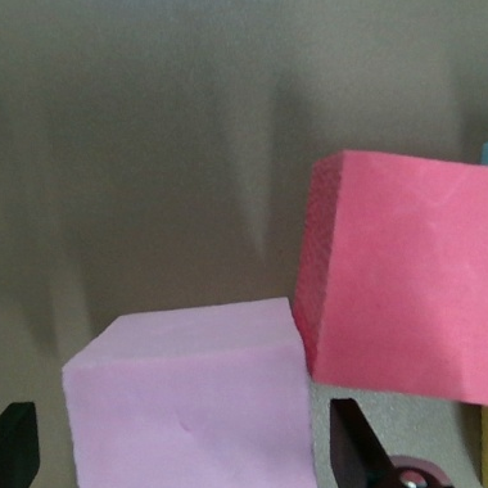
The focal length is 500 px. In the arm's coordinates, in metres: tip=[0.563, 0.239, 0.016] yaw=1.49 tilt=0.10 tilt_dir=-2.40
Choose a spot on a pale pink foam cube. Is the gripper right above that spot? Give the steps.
Pale pink foam cube: at (186, 400)
Spot straight below the gripper: (184, 406)
Offset right in the image ≈ 0.006 m
Offset up in the image ≈ 0.018 m
Image right, in the arm's axes = (cos(yaw), sin(yaw)) = (cos(1.49), sin(1.49)) = (0.081, 0.997)
Image up, in the arm's axes = (-sin(yaw), cos(yaw)) = (-0.997, 0.081)
Move = offset right * image right + offset up * image up = 0.006 * (0.081, 0.997) + 0.018 * (-0.997, 0.081) = (-0.017, 0.007) m
Goal = tip + move = (0.563, 0.239) + (-0.017, 0.007) = (0.546, 0.246) m
Length of the move = sqrt((-0.017)^2 + 0.007^2) = 0.018 m
Lined up (within 0.02 m)? 0.018 < 0.02, so yes
